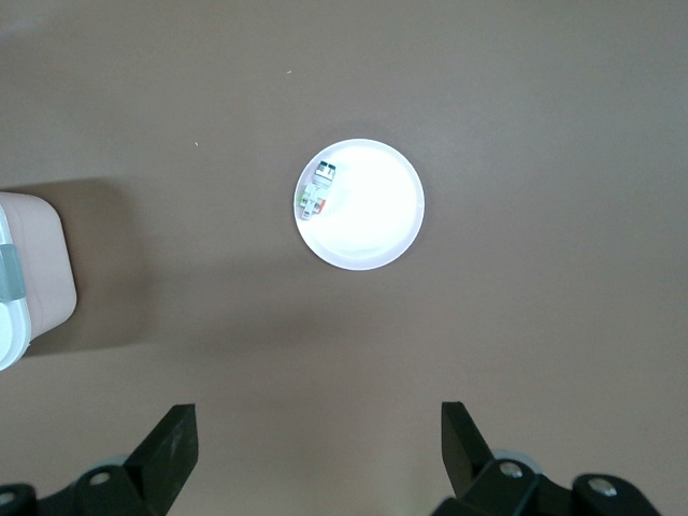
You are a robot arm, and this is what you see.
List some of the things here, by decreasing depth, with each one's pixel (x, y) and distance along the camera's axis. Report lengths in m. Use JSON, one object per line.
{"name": "white round plate", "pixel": [373, 212], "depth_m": 0.603}
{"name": "white plastic container", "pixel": [38, 291], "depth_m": 0.521}

